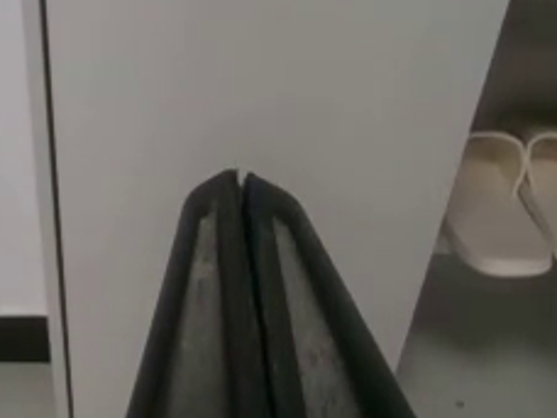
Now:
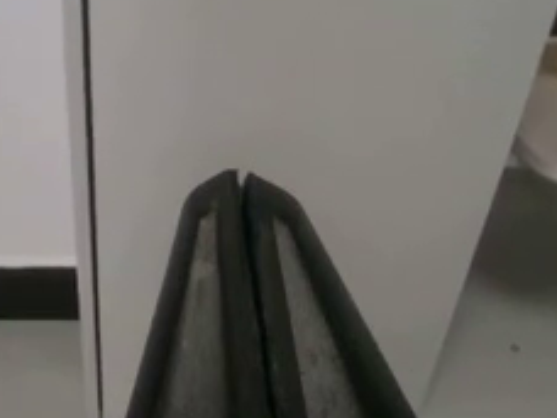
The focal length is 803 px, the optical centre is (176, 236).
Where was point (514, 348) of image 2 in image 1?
[458, 403]
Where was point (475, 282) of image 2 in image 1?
[426, 338]
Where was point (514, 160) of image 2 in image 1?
[447, 245]
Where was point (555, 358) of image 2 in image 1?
[496, 412]
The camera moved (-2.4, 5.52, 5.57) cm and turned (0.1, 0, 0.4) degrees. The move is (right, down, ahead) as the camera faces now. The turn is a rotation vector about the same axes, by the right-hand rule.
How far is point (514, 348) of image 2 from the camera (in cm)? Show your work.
Match in image 1: (458, 403)
Lens distortion: small
Corrected for the turn = (458, 403) rotated by (-0.1, 0, -0.4) degrees = (459, 402)
Parallax in x = 459 − 514 = -55 px
Pixels from centre = 459 − 176 = 283 px
Depth = (focal length × move right − pixels from centre × move ahead) ÷ parallax = (803 × (-2.4) − 283 × 5.57) ÷ (-55) = (-1927.2 − 1576.31) ÷ (-55) = -3503.51 ÷ (-55) = 63.7 cm
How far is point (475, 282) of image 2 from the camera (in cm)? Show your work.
Match in image 1: (426, 338)
Lens distortion: small
Corrected for the turn = (426, 338) rotated by (-0.1, 0, -0.4) degrees = (427, 338)
Parallax in y = 338 − 282 = 56 px
Pixels from centre = 338 − 236 = 102 px
Depth = (focal length × move down − pixels from centre × move ahead) ÷ parallax = (803 × 5.52 − 102 × 5.57) ÷ 56 = (4432.56 − 568.14) ÷ 56 = 3864.42 ÷ 56 = 69.0 cm
